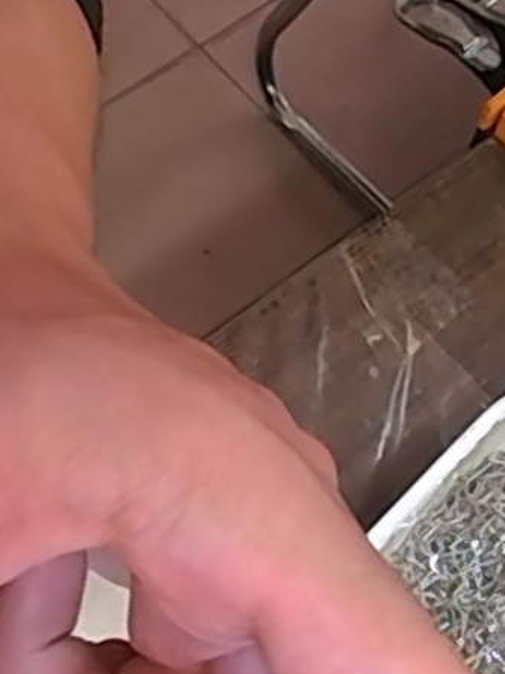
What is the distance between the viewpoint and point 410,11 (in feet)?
1.244

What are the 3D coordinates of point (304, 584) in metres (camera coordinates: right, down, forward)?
(0.006, 0.027, 0.104)

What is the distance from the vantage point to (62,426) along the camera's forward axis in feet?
0.354

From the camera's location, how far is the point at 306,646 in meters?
0.103

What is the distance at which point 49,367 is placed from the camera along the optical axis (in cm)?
11.1

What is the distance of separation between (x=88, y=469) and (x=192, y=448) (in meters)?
0.012

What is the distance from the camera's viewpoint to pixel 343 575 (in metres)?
0.105

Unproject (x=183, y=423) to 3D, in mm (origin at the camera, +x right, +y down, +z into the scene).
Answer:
(-8, 10, 106)

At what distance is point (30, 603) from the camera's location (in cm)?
13.5

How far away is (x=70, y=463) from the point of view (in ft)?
0.352

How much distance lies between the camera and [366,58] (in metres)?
1.152

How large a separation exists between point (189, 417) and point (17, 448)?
21 millimetres

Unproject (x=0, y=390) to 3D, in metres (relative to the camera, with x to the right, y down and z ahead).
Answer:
(-0.029, 0.006, 0.112)

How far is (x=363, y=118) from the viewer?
1.174m

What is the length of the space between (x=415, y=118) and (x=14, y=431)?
106.4 cm
